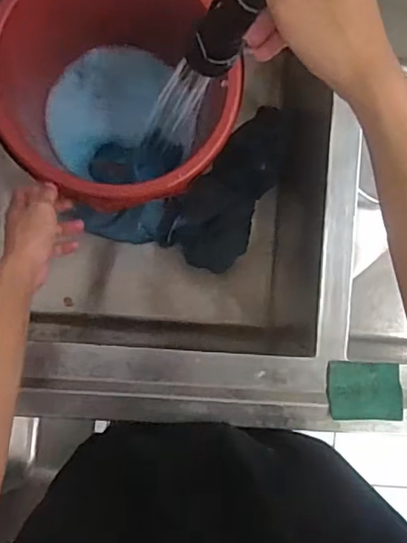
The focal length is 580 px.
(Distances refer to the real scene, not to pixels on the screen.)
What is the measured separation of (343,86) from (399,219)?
0.09 meters

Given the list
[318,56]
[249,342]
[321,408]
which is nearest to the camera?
[318,56]

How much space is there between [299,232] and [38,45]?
1.533 ft

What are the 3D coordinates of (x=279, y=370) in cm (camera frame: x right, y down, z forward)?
(9.1, 11.8, 69.0)

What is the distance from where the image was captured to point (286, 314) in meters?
0.91

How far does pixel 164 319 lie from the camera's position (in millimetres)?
1013

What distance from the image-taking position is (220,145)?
725 millimetres

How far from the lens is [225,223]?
942mm

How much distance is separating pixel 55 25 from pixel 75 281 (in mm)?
446

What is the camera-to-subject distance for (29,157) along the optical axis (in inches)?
27.34

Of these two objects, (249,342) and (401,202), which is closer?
(401,202)

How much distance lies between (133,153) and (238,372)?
43.5 cm

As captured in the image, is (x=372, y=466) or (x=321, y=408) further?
(x=372, y=466)

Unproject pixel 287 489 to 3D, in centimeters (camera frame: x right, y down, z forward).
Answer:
(7.0, 18.1, 48.4)

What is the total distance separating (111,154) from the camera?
0.94 metres

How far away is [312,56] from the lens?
36.4cm

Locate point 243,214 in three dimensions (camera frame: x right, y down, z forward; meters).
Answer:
(0.068, -0.095, 0.960)

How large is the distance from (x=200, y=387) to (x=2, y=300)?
0.25m

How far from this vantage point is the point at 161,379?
0.69 meters

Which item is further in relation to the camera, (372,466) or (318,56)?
(372,466)

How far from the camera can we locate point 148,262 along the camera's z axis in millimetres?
976

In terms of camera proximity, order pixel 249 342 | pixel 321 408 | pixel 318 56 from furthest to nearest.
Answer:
pixel 249 342 > pixel 321 408 > pixel 318 56

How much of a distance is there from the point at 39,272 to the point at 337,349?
35.6 cm
